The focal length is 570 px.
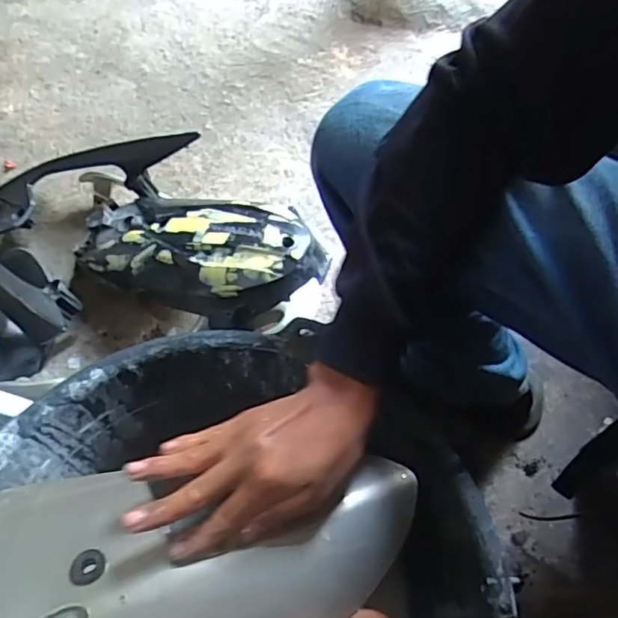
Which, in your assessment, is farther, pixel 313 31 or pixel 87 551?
pixel 313 31

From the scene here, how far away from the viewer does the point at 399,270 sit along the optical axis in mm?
403

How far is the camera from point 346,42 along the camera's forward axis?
119.6cm

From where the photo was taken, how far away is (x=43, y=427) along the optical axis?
1.745 ft

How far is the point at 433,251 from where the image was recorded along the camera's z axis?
0.410 meters

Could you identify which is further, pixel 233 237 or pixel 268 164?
pixel 268 164

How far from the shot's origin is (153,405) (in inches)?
23.45

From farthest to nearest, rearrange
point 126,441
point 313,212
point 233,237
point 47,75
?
point 47,75, point 313,212, point 233,237, point 126,441

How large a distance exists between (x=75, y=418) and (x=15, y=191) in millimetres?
533

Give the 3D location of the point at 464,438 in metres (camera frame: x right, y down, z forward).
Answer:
(0.207, 0.171, 0.762)

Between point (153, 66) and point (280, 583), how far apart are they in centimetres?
105.1

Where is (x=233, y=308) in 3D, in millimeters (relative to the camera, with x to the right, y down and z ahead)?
(-91, 0, 685)

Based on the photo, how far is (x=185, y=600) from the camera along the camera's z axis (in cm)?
37.5

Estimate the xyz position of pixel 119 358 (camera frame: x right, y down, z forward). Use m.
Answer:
(-0.185, 0.048, 0.559)

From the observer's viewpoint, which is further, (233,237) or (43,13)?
(43,13)

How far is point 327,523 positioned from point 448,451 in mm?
154

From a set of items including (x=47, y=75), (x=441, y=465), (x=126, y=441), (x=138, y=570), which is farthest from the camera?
(x=47, y=75)

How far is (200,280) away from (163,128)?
1.613 ft

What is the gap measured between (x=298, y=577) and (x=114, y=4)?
1.260 m

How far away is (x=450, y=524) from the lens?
0.501 metres

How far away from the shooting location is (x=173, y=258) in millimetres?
730

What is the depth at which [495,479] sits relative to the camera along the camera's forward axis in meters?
0.731

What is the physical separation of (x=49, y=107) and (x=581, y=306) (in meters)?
0.995
